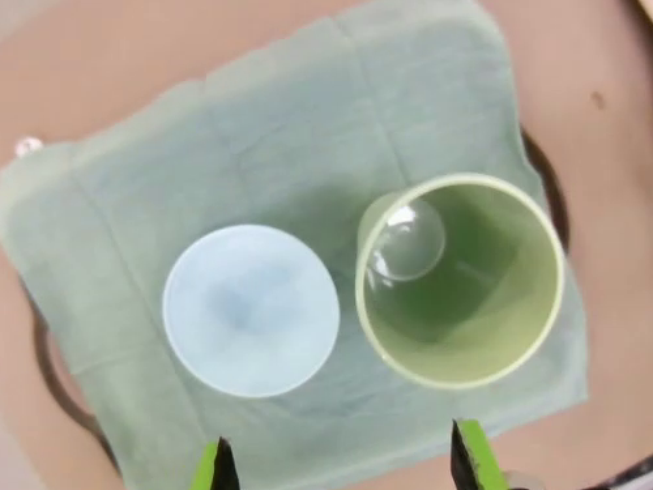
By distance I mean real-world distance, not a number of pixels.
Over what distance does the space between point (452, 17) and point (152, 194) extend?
0.755 ft

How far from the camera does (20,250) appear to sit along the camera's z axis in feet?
1.020

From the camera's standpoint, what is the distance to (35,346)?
32.7 centimetres

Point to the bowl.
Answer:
(248, 310)

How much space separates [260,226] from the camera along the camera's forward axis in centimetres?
27.4

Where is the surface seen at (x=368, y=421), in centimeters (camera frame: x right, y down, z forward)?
(3.3, 13.1, 33.6)

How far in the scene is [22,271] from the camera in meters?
0.314

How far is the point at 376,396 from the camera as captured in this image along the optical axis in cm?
33.1

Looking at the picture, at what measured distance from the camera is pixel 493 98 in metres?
0.287

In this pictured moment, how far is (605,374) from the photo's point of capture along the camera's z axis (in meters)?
0.337

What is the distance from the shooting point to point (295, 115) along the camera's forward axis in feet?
0.948

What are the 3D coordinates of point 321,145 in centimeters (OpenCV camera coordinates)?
(-0.2, -6.2, 29.1)

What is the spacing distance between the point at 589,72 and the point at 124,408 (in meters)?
0.440

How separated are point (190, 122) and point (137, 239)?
0.089 meters

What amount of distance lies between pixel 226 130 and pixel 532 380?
289 mm
